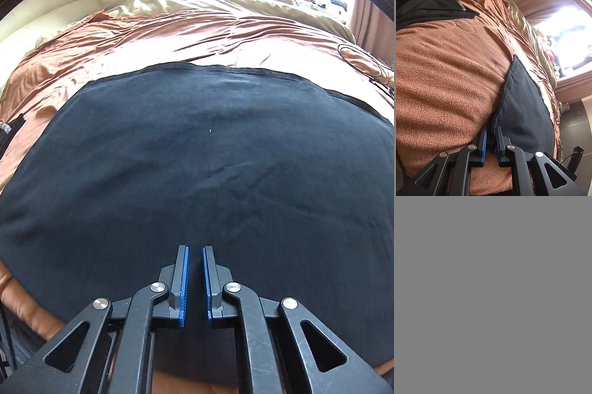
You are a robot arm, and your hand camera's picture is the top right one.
(1) 0.4 meters — is the surface at 529,59 closer than that to the camera? Answer in JSON.
Solution: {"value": false}
(2) From this vantage point, how far off is the surface at 543,108 in metres? Answer in JSON.
Solution: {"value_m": 0.399}
(3) Could you estimate how far the beige pillow at pixel 531,39 is from the camera in metres? Answer in JSON.
Solution: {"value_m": 0.835}
(4) Pick the nearer of the surface at 502,41 and the surface at 545,72. Answer in JSON.
Solution: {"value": "surface at 502,41"}
(5) Does the camera see the surface at 494,120 from a shorter distance than the surface at 471,178? Answer in JSON.
Solution: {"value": false}
(6) So how far is the surface at 543,108 from the beige pillow at pixel 531,39 in metres? Answer in JSON.
Solution: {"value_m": 0.857}
